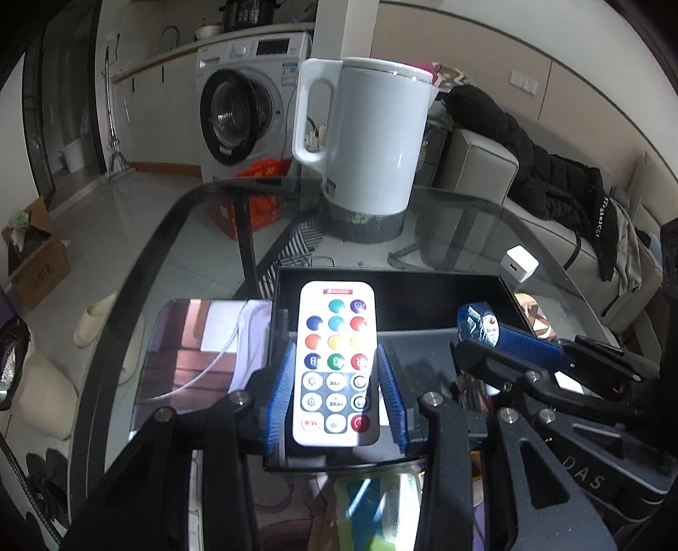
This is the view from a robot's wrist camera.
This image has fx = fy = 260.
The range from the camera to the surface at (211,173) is 47 in.
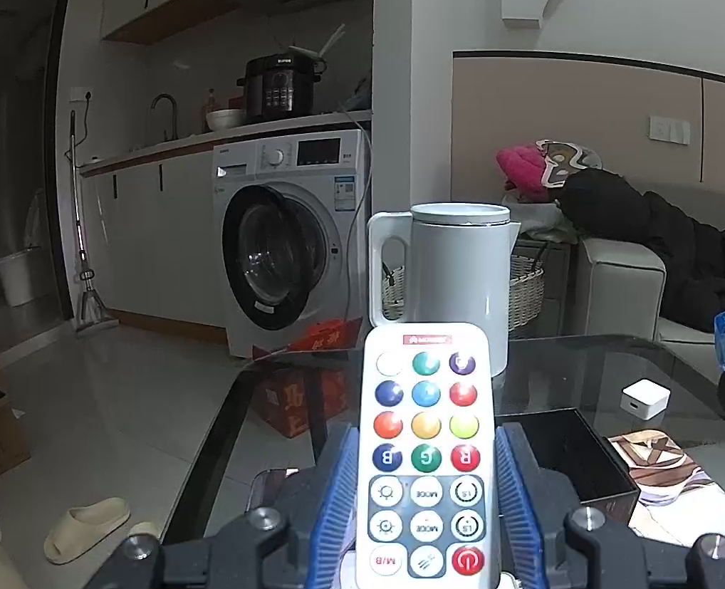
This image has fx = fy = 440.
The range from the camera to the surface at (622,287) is 34 in.
